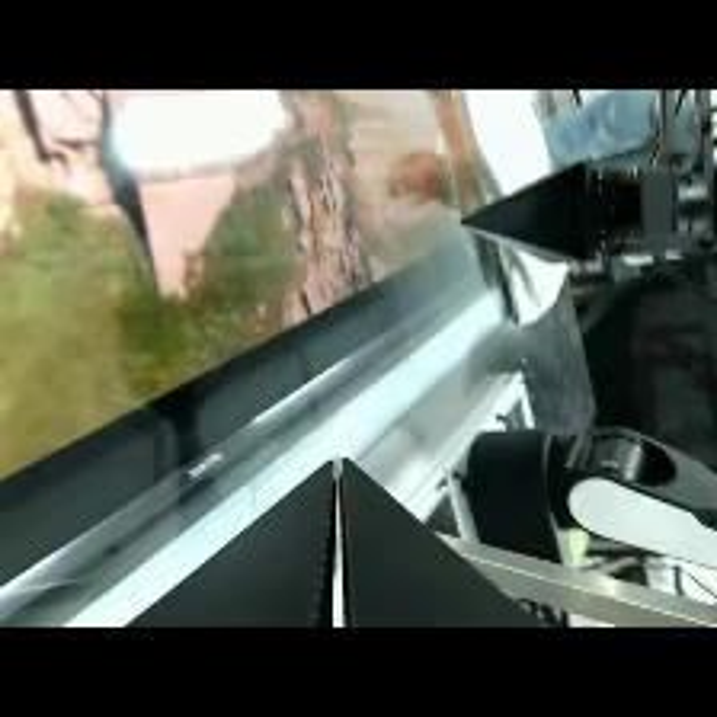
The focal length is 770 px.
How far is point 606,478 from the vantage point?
24.01 inches

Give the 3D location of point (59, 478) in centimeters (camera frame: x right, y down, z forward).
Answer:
(-12.9, 5.1, 36.2)

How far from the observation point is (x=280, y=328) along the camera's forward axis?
1.711ft

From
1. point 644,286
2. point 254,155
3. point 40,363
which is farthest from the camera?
point 644,286

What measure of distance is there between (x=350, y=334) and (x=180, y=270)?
0.191m

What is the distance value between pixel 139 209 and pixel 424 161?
0.396 metres

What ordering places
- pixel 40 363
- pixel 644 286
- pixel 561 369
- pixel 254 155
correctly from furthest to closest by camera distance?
pixel 644 286 → pixel 561 369 → pixel 254 155 → pixel 40 363

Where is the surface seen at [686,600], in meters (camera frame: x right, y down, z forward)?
(0.188, 0.123, 0.410)

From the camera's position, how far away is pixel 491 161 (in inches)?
35.60

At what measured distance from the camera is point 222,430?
1.519 feet

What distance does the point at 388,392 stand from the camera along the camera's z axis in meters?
0.628

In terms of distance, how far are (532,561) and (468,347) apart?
1.118 feet

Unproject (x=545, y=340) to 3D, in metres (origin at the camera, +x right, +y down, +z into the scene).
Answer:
(0.278, -0.039, 1.009)

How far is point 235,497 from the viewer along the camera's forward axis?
45.0cm

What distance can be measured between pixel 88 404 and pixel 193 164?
16.4 centimetres

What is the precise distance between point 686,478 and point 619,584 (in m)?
0.211

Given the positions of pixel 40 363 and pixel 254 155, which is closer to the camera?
pixel 40 363

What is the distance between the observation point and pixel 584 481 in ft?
2.038

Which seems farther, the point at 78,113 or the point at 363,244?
the point at 363,244

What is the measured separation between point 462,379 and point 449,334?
1.94 inches

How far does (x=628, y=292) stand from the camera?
5.447 ft

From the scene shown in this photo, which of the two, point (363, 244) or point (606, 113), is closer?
point (363, 244)

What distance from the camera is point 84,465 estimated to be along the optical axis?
374mm
